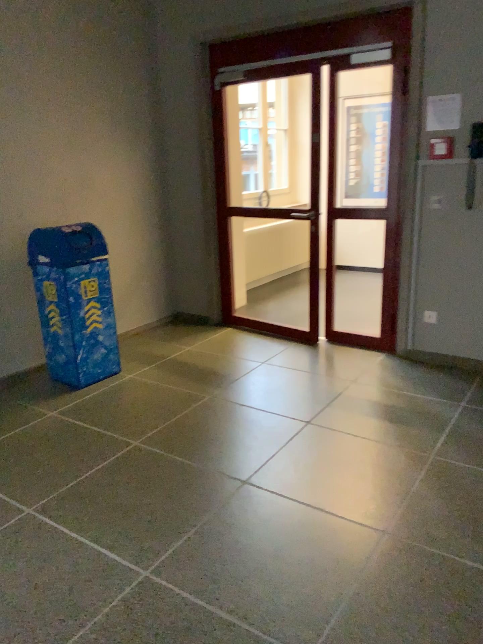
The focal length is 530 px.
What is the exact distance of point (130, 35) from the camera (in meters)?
4.32

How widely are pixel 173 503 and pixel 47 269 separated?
186cm

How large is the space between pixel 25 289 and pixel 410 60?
121 inches

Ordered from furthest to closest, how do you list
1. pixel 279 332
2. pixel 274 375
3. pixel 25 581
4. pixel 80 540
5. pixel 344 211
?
1. pixel 279 332
2. pixel 344 211
3. pixel 274 375
4. pixel 80 540
5. pixel 25 581

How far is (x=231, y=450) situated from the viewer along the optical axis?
2.82 metres

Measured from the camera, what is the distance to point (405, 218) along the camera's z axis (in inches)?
149

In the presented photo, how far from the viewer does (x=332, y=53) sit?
3.78m

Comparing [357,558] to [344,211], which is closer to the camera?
[357,558]

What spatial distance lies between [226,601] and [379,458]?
3.79ft

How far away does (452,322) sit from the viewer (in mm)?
3762

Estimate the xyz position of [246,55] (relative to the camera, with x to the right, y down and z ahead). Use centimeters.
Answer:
(5, -204, 418)

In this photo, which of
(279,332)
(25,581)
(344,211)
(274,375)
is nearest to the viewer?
(25,581)

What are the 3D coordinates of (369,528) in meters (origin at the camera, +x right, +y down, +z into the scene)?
(0.53, 0.88, 2.19)

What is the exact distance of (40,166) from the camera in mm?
3795

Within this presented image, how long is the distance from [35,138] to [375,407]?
2927 millimetres

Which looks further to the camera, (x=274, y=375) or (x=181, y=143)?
(x=181, y=143)

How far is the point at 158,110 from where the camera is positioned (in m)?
4.66

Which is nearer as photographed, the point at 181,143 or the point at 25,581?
the point at 25,581

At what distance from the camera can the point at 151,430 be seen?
10.1 feet

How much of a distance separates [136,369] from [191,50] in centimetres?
270

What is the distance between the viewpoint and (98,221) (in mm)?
4312

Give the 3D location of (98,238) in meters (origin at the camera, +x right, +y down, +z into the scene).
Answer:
(-0.98, -0.52, 3.67)

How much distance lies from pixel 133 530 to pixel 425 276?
264cm
